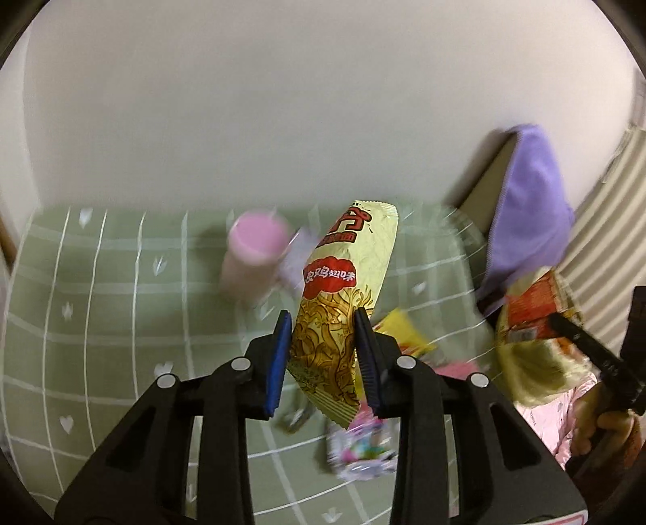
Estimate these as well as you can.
can see the tall yellow snack bag: Yep
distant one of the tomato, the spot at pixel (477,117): Not found
the spot at pixel (283,307) ↔ the spot at pixel (276,421) distance: 10.8 cm
lens-to-pink cup distance: 18.2 cm
range to the spot at pixel (123,263): 18.2 cm
